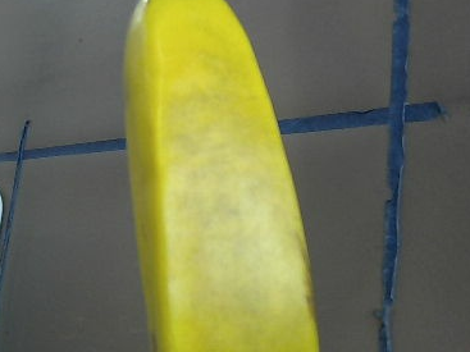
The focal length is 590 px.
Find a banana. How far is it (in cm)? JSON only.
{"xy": [219, 225], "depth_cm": 11.3}
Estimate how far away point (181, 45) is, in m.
0.12
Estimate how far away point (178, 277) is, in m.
0.11
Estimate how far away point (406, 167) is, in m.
0.32
